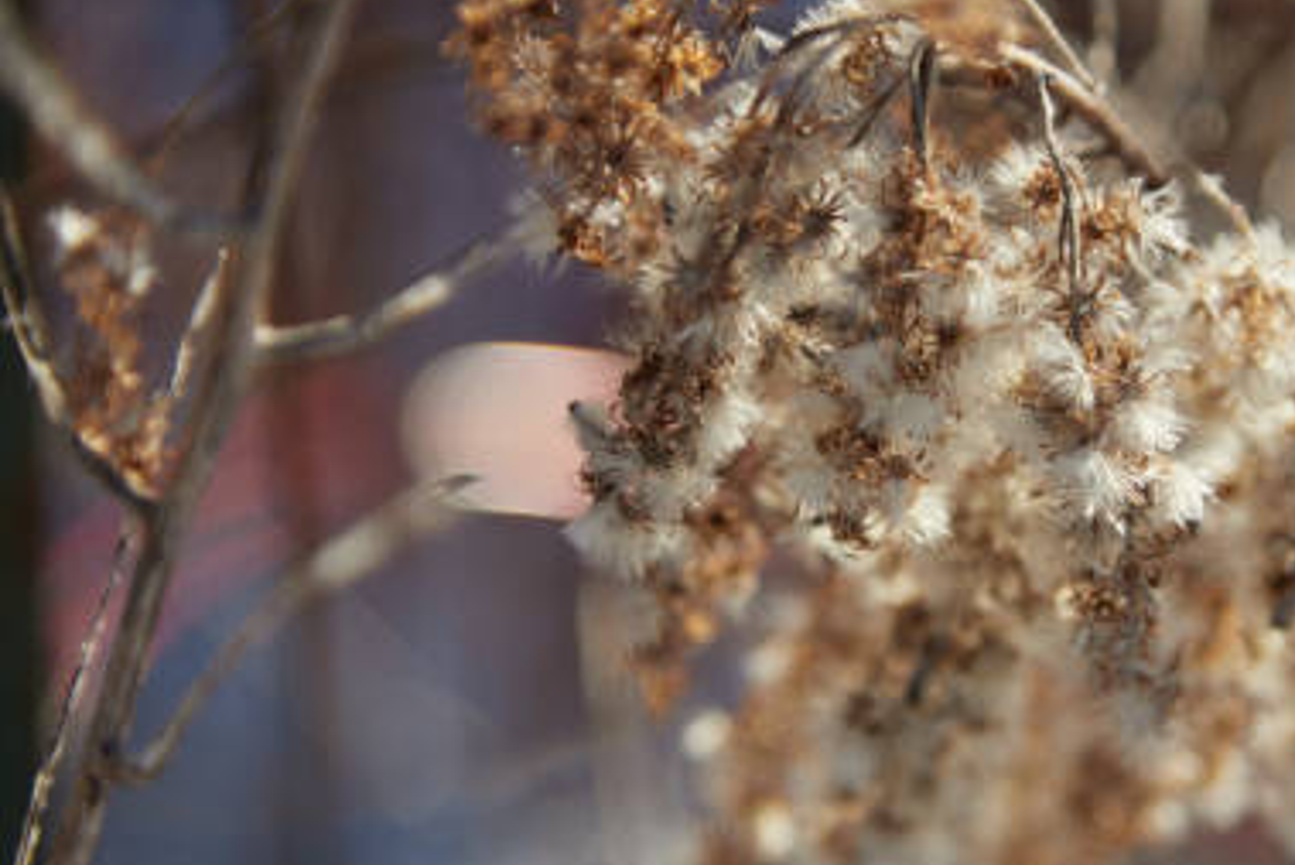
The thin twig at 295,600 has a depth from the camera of 194mm.
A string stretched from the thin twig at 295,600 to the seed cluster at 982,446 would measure 58mm.
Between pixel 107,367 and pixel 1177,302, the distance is 75mm.
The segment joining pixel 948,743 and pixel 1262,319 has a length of 41mm.
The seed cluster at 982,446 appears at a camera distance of 171mm.
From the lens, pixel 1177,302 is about 172mm away.
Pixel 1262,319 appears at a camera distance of 172mm.
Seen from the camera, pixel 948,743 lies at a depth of 190mm.
